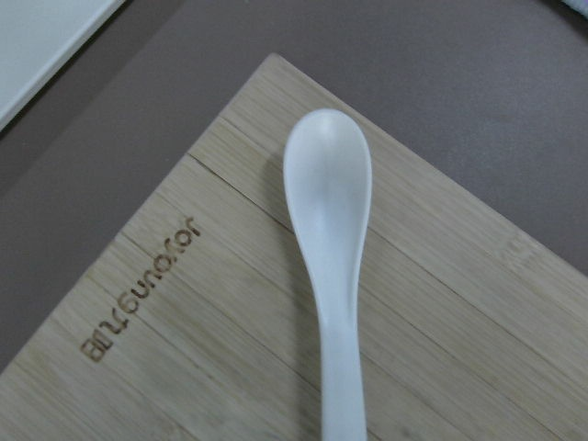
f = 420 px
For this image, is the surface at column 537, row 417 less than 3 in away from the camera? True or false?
False
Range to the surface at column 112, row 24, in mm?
Close to 215 mm.
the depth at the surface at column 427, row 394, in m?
Around 0.177 m.
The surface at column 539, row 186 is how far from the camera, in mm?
Around 207 mm.
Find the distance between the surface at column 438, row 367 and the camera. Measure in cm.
It's 17.9 cm away.
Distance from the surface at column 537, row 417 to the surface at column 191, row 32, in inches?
Estimated: 9.4 in.
